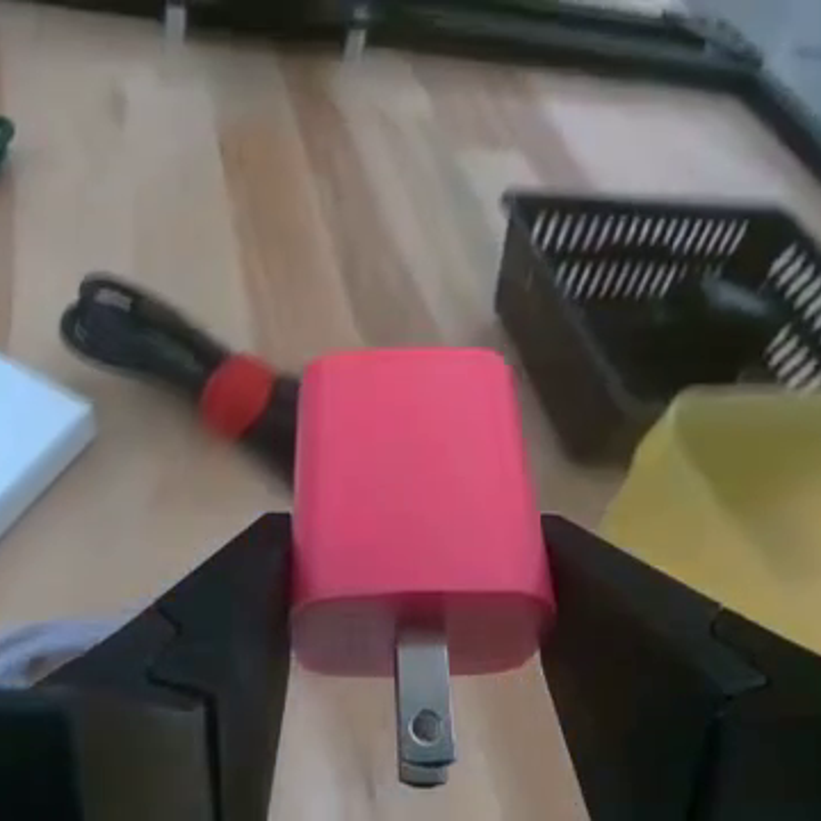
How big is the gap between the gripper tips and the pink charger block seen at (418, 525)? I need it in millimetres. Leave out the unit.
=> 20
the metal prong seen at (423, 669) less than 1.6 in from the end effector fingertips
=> yes
